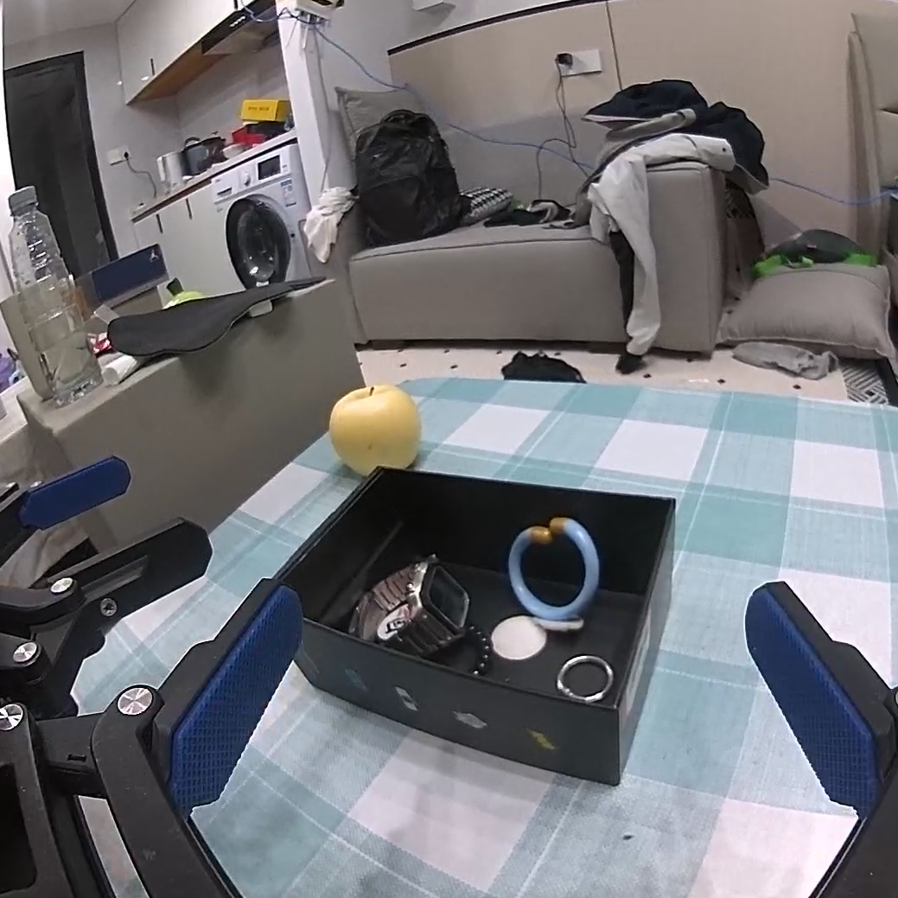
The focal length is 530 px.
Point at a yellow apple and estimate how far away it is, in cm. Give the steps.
Position in the image: (373, 428)
Edges: (329, 437), (420, 421)
Apparent size = √((420 − 329)² + (437 − 421)²) = 92 px
True size ≈ 7.4 cm
Distance from the camera = focal length × true size / apparent size = 530 × 7.4 / 92 = 42.6 cm
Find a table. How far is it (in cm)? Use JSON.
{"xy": [814, 488], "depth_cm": 33.8}
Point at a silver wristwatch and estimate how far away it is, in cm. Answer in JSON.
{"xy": [415, 609], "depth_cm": 24.6}
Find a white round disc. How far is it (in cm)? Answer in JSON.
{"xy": [520, 640], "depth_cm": 26.7}
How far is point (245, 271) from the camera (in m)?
2.123
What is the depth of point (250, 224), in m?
1.982
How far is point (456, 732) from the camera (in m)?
0.210
